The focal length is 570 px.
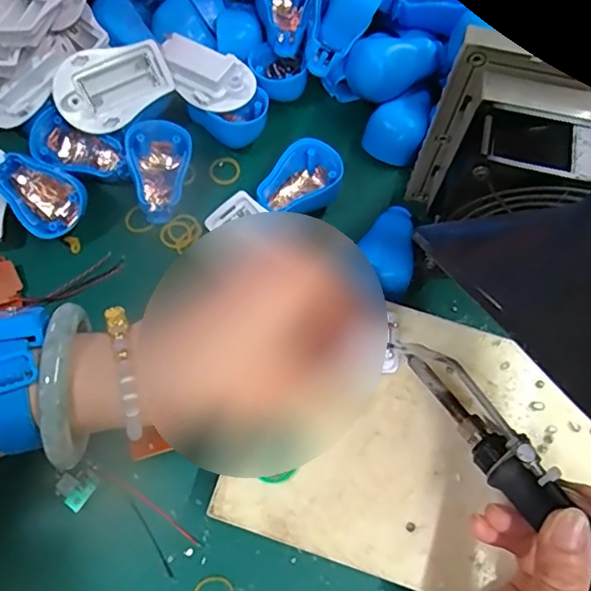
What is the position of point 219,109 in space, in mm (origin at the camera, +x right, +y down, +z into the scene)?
(-55, -135, 413)

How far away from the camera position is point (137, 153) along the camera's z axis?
409 mm

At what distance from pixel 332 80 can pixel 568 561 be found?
0.348m

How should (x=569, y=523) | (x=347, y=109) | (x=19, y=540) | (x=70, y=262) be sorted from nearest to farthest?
(x=569, y=523)
(x=19, y=540)
(x=70, y=262)
(x=347, y=109)

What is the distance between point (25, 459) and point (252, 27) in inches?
13.52

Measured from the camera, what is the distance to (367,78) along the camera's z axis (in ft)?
1.360

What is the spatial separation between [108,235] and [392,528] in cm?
27.5

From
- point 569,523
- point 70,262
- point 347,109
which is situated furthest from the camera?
point 347,109

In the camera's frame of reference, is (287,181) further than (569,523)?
Yes

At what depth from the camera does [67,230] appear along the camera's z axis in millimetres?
392

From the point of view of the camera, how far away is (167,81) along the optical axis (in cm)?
41.3

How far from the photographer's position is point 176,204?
411mm

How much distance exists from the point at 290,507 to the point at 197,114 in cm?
27.9

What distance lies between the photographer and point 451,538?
303 millimetres

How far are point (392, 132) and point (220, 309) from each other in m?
0.236

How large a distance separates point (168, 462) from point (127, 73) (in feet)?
0.892

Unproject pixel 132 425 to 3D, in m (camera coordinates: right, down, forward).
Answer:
(-0.066, 0.052, 0.228)

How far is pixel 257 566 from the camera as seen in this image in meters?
0.332

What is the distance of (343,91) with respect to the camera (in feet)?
1.472

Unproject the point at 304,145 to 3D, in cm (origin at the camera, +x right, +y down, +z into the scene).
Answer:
(0.7, -10.7, 40.4)

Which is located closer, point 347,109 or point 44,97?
point 44,97

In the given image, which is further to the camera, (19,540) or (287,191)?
(287,191)

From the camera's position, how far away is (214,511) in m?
0.308
